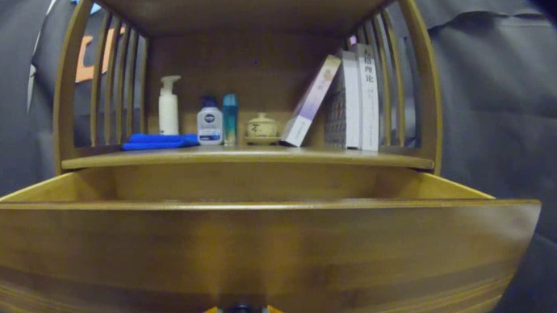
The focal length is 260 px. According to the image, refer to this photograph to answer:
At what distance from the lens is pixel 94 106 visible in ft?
1.241

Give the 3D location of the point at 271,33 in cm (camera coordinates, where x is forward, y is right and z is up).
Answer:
(64.1, -0.5, 39.6)

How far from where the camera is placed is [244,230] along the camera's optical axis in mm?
126

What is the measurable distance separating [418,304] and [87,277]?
0.796 ft

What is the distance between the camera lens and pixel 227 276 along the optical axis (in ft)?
0.414

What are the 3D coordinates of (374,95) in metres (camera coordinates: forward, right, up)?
(0.502, 0.201, 0.152)

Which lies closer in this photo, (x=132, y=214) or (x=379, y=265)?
(x=132, y=214)

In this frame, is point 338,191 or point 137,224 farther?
point 338,191

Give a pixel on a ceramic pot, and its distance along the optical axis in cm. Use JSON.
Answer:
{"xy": [262, 128], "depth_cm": 58.5}

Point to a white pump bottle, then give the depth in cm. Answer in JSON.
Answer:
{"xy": [168, 105], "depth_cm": 55.7}

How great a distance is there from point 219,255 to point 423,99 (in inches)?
14.66

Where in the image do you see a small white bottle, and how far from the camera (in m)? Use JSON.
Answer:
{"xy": [209, 123], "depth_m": 0.613}

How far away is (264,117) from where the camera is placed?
2.033 ft

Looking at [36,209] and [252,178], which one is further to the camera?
[252,178]

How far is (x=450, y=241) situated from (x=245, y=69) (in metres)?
0.629

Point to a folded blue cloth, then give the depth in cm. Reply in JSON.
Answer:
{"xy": [159, 142], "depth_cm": 49.9}

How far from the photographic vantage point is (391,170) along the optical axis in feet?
1.351

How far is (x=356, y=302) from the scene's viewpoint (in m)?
0.139

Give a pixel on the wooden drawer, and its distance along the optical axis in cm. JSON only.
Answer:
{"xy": [244, 260], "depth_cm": 12.7}

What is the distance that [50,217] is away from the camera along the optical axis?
0.351 feet

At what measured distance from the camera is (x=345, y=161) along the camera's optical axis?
319 mm

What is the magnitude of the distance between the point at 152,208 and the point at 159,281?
0.169 ft
